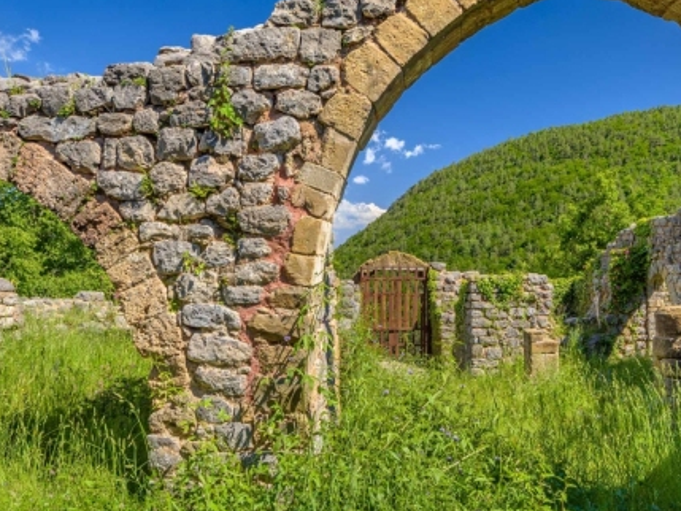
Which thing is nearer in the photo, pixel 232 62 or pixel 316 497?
pixel 316 497

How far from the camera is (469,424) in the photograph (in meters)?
4.84

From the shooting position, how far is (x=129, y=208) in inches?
190

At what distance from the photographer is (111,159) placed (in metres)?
4.87

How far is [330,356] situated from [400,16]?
8.62 ft

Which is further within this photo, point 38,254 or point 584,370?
point 38,254

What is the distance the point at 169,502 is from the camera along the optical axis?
3.86m

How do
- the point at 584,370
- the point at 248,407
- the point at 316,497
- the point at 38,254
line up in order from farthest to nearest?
the point at 38,254, the point at 584,370, the point at 248,407, the point at 316,497

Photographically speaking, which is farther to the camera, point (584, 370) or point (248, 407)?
point (584, 370)

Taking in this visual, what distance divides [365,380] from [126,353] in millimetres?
4428

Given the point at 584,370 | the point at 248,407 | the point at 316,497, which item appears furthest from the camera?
the point at 584,370

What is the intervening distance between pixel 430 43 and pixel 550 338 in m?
7.28

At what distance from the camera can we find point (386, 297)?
561 inches

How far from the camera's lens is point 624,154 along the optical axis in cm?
3751

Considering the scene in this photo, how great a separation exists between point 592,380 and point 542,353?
1721 mm

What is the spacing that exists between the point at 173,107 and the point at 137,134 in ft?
1.14

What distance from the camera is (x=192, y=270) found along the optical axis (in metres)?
4.71

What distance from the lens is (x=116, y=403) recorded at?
6.44 metres

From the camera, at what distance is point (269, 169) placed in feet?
15.2

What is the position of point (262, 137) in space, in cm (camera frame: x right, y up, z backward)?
(-54, 82, -464)

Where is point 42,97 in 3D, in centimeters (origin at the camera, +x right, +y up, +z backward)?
(-227, 120, -502)

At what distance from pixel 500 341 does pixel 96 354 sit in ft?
24.0

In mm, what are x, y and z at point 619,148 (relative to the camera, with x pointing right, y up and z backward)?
(15594, 6025, -38385)
